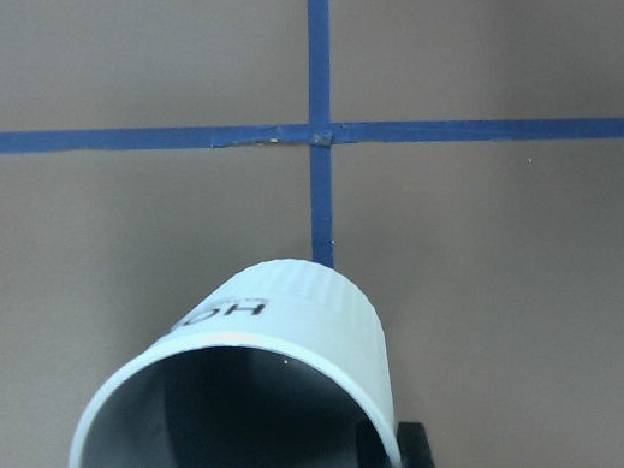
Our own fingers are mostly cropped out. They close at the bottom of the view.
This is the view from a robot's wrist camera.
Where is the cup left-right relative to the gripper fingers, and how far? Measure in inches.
2.2 inches left

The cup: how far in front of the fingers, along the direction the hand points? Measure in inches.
about 2.6 inches

